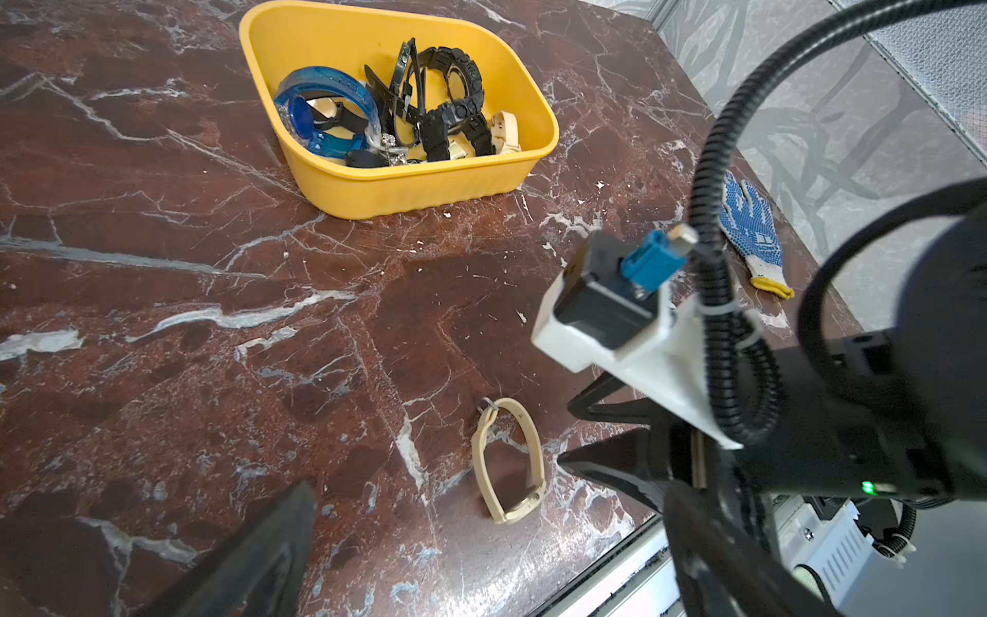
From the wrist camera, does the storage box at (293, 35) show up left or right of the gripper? left
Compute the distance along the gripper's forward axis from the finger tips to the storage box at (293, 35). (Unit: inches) 10.9
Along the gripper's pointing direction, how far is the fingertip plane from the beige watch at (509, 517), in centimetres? 7.2
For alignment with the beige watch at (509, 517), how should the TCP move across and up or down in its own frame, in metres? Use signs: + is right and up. (0.011, -0.115)
